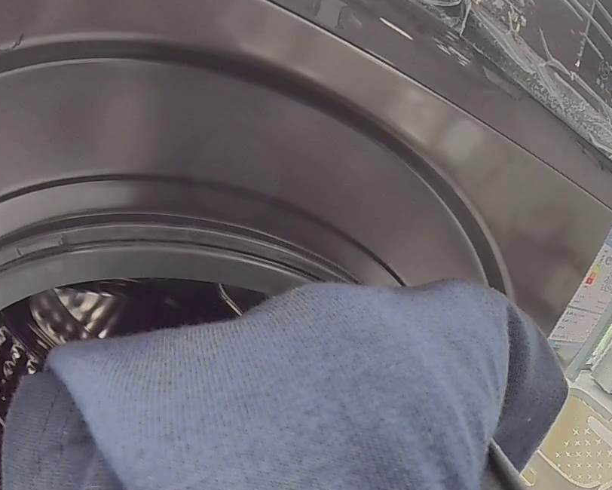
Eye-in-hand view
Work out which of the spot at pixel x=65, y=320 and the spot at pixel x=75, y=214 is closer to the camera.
The nearer one is the spot at pixel x=75, y=214.
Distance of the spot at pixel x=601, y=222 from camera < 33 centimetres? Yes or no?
Yes
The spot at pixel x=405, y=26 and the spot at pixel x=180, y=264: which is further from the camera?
The spot at pixel x=180, y=264 sits farther back.
